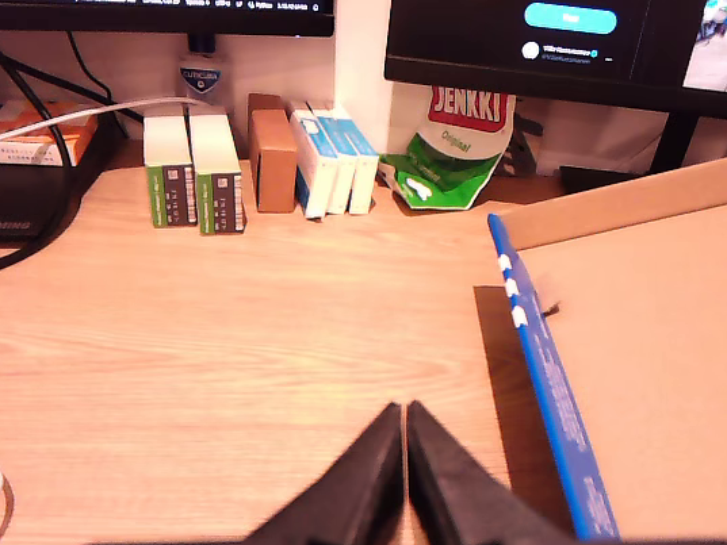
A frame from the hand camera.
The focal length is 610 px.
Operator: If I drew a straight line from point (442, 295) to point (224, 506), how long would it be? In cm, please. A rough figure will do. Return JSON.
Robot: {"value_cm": 21}
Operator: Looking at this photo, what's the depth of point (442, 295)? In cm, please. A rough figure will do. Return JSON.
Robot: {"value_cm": 42}
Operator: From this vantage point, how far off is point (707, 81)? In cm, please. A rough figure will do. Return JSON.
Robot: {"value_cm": 45}
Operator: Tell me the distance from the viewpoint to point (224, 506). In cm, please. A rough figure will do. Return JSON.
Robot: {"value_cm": 26}
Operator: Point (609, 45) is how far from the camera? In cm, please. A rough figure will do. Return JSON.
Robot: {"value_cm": 45}
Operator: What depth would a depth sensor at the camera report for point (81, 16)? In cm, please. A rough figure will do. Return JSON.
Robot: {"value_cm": 45}
